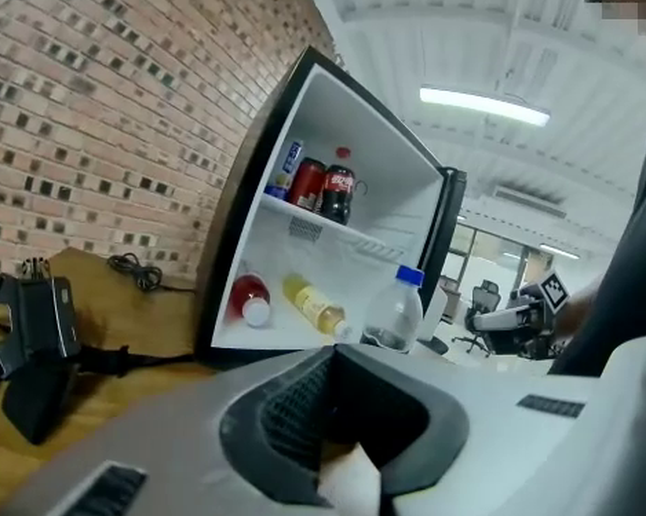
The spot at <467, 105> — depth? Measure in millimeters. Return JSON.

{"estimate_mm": 1299}

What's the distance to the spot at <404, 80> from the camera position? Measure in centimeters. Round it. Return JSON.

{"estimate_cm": 156}

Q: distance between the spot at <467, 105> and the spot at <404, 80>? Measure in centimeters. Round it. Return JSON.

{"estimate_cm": 69}

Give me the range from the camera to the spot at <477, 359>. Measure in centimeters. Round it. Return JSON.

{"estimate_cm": 253}

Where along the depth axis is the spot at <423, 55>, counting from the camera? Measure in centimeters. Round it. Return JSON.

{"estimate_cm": 118}

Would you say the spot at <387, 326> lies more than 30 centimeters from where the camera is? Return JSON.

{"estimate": false}

